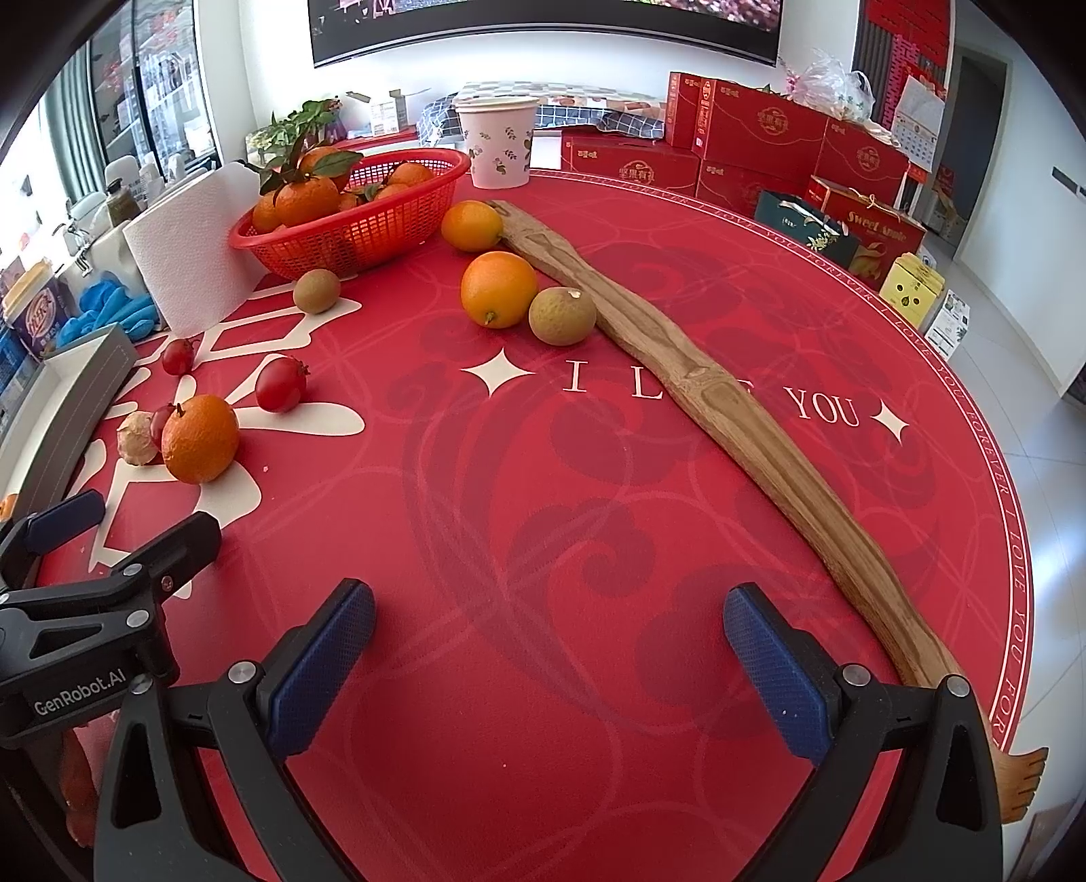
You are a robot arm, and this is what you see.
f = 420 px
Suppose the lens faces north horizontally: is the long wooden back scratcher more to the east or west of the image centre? East
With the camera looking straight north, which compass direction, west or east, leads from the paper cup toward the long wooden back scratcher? East
